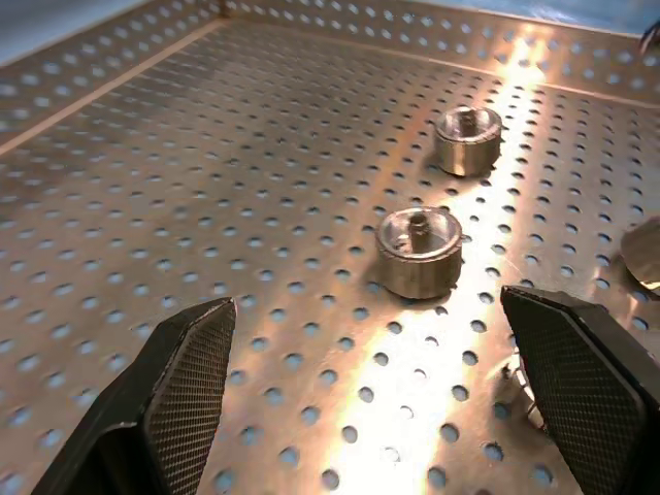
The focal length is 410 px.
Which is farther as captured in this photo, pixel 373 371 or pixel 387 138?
pixel 387 138

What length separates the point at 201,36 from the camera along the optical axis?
42.4 cm

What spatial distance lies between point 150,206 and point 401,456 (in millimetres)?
206

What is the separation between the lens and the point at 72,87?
34.0 centimetres

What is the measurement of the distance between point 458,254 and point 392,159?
110 mm

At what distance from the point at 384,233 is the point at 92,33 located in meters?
0.32

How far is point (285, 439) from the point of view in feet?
0.55

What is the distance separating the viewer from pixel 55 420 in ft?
0.58

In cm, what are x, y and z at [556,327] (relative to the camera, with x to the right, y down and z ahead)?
(4.5, 1.5, 8.0)

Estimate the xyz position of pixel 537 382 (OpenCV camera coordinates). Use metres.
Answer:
(0.045, 0.028, 0.087)

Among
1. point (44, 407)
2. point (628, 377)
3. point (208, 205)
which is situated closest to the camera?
point (628, 377)

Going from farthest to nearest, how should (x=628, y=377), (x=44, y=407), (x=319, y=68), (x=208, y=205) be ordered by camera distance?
(x=319, y=68) > (x=208, y=205) > (x=44, y=407) > (x=628, y=377)

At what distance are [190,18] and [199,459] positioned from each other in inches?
18.38

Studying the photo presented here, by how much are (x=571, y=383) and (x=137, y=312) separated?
0.642 ft

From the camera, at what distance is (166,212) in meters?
0.26

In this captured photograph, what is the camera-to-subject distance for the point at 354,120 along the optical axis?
1.057ft

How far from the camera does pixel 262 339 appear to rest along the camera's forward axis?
197mm

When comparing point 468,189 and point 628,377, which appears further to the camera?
point 468,189

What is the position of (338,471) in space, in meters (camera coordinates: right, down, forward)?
(0.004, 0.086, 0.158)

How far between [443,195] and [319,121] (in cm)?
12.3

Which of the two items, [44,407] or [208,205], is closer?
[44,407]

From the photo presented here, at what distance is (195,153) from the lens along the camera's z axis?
0.971 feet

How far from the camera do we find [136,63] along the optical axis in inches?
15.15
